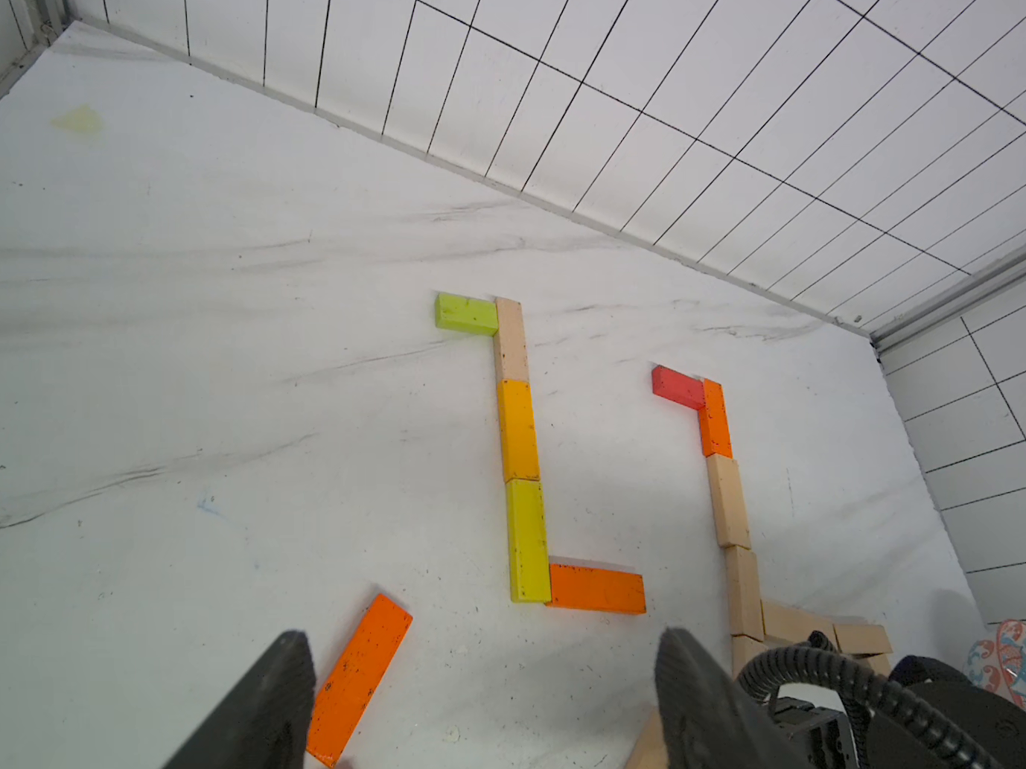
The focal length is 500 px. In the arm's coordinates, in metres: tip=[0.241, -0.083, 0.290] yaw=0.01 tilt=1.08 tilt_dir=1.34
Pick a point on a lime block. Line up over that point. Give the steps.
Lime block: at (464, 315)
Where the gripper would land: (289, 686)
Gap right in the picture ≈ 0.105 m
Gap up in the picture ≈ 0.284 m
Picture right, in the arm's axes = (cos(yaw), sin(yaw)) = (cos(0.01), sin(0.01)) = (1.000, 0.010)
Picture up, in the arm's axes = (-sin(yaw), cos(yaw)) = (-0.010, 1.000)
Move = gap right * picture right + gap up * picture up = 0.105 * (1.000, 0.010) + 0.284 * (-0.010, 1.000) = (0.102, 0.285) m
New position = tip + move = (0.241, -0.083) + (0.102, 0.285) = (0.343, 0.202) m
Distance to move = sqrt(0.102^2 + 0.285^2) = 0.303 m
Lined up before the move (within 0.02 m)? 0.303 >= 0.02, so no
